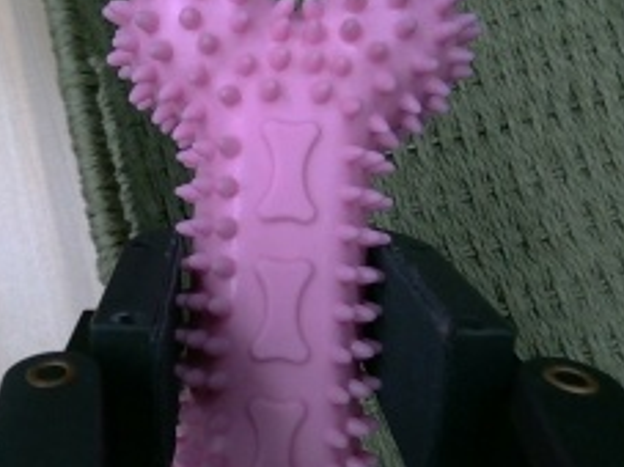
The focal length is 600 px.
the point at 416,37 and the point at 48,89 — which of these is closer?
the point at 416,37

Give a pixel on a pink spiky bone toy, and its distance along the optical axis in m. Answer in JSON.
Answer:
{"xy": [290, 273], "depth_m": 0.076}

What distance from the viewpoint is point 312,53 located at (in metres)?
0.077

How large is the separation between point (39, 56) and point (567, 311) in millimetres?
264

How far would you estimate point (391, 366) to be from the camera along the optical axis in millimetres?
85

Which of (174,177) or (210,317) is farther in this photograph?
(174,177)

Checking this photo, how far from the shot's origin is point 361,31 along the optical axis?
0.078 metres

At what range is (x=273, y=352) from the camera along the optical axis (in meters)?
0.075

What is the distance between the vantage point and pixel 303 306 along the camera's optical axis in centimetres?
7.6

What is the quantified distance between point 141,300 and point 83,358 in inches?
0.40

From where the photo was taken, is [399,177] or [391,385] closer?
[391,385]

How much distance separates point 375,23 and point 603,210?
0.744 feet

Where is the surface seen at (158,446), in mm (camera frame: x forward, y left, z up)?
(69, 18, -25)

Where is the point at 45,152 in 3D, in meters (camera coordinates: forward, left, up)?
(0.265, 0.125, 0.038)

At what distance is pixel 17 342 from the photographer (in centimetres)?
24.9

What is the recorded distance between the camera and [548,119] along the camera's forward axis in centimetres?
28.1

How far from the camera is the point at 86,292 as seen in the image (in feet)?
0.838

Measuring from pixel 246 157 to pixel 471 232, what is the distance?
0.206 metres
